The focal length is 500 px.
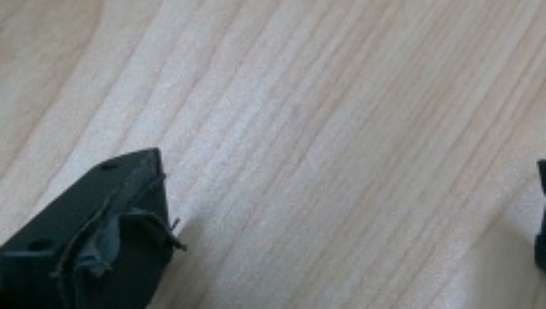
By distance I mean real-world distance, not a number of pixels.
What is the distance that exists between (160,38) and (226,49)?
1.7 centimetres

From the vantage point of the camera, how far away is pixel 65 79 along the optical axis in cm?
12.6

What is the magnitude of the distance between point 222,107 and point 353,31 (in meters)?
0.039

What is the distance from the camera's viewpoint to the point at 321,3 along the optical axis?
13.2 centimetres

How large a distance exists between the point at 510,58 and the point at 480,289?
0.194ft

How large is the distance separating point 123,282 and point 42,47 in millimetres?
81

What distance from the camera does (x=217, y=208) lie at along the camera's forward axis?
106 mm

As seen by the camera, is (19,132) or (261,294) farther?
(19,132)

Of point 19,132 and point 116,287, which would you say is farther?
point 19,132

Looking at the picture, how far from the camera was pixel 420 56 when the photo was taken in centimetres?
12.1

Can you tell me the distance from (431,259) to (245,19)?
7.5 cm

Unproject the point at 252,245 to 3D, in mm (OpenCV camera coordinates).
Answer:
(-4, 18, 101)

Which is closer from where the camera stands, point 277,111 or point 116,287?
point 116,287

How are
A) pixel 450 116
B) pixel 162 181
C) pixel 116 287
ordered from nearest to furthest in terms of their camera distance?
1. pixel 116 287
2. pixel 162 181
3. pixel 450 116

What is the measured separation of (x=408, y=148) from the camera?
0.358 ft

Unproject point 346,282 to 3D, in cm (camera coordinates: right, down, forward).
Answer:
(1.5, 2.5, 9.5)

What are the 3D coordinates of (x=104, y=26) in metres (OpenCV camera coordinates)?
(-0.042, -0.032, 0.133)

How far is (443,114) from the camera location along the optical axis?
0.370ft

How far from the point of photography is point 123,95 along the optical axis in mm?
122

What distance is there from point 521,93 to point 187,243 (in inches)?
3.27

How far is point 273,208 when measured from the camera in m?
0.105

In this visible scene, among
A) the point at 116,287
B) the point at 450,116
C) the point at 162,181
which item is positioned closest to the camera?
the point at 116,287

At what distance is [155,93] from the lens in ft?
0.399
